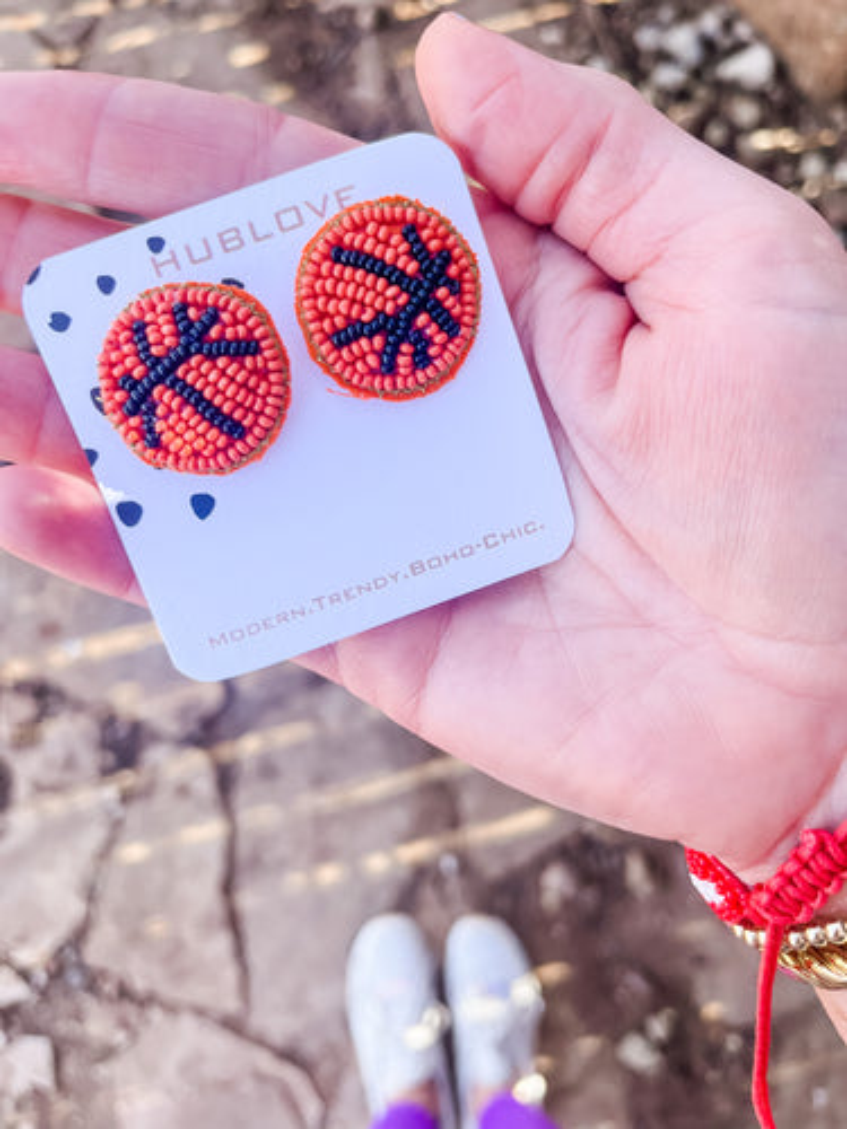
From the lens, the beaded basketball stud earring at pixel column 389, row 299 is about 210 mm away.
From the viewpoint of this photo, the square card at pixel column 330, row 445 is 219 mm away.
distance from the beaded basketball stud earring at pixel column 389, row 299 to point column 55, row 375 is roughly 48 mm
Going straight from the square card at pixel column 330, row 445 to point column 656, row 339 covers 47 mm.
